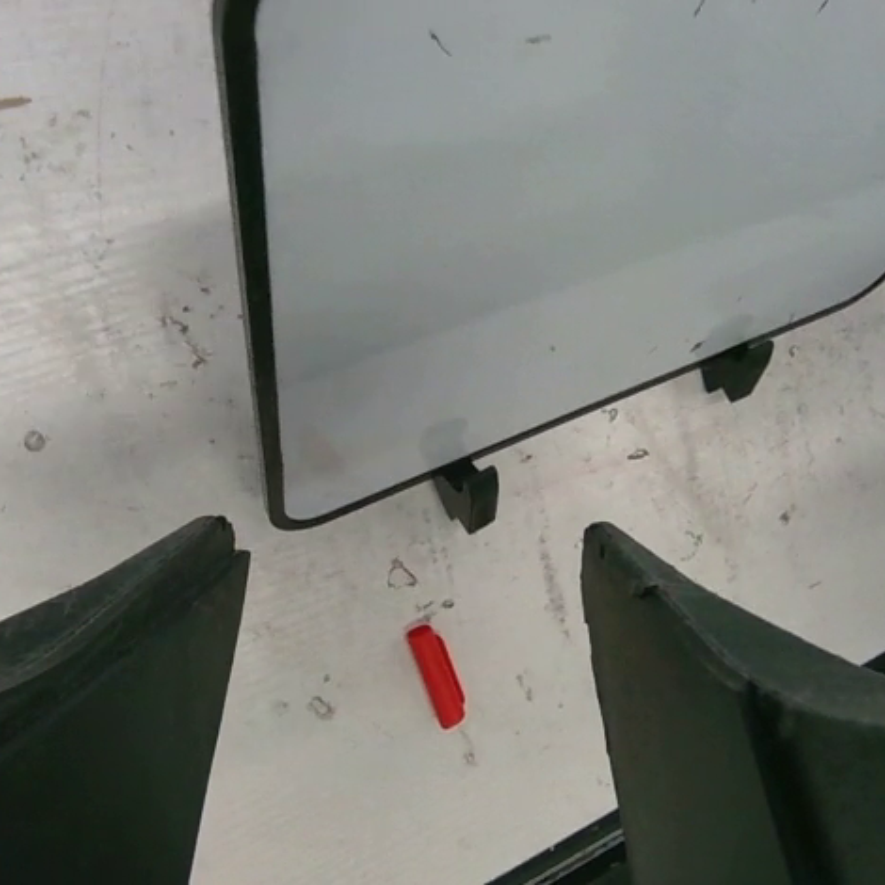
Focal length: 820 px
Question: how far r the fingers from the red-capped marker at (430,654)
(a) 40.5 centimeters
(b) 8.8 centimeters
(c) 86.8 centimeters
(d) 18.9 centimeters
Answer: (d)

